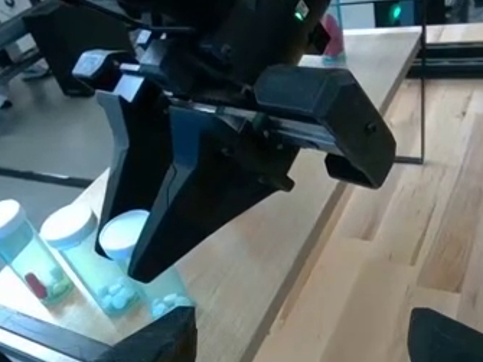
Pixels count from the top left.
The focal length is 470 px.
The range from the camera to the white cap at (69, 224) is 0.22 m.
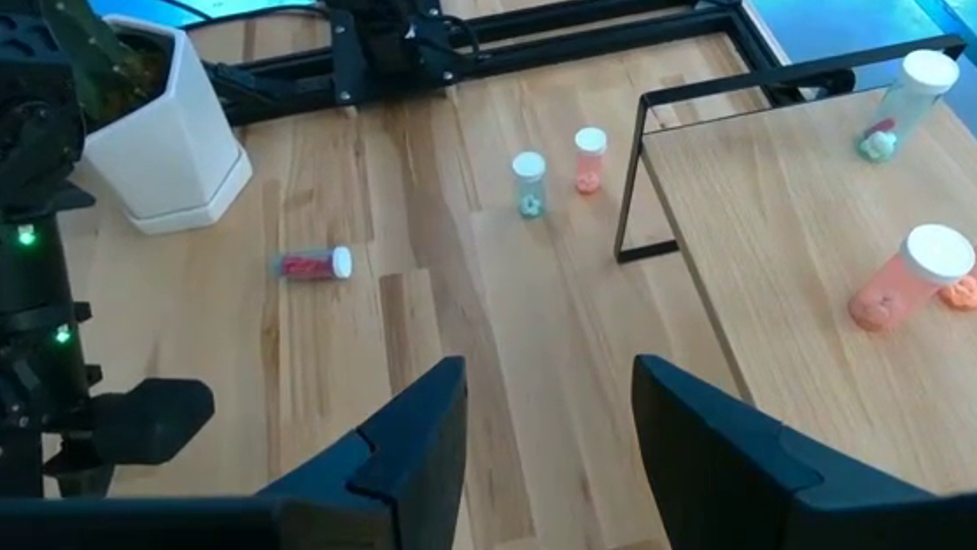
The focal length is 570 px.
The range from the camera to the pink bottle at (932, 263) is 0.24 m.
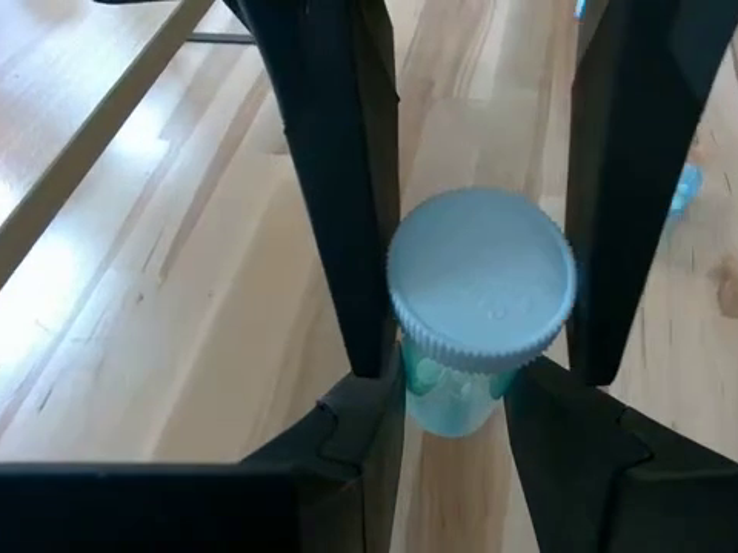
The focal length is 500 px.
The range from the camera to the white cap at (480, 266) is 0.07 m.
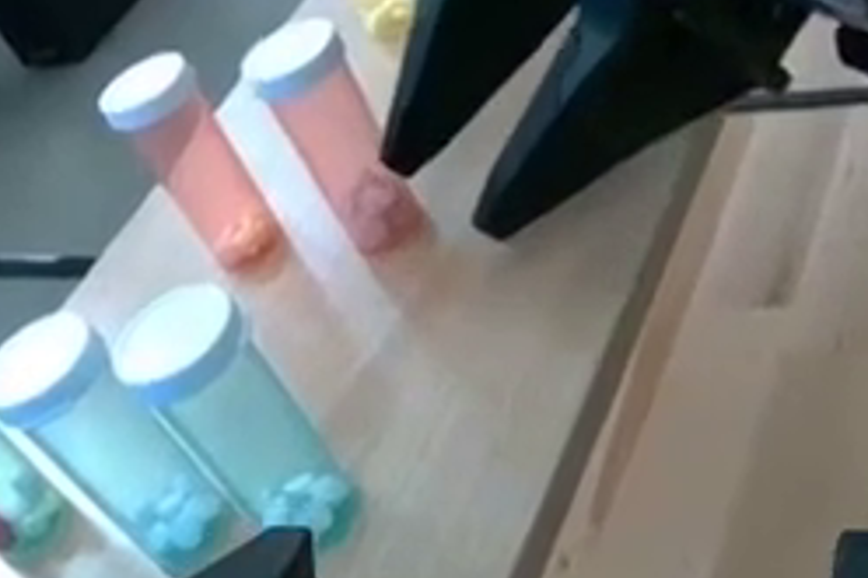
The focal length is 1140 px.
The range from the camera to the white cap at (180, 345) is 0.22 m.
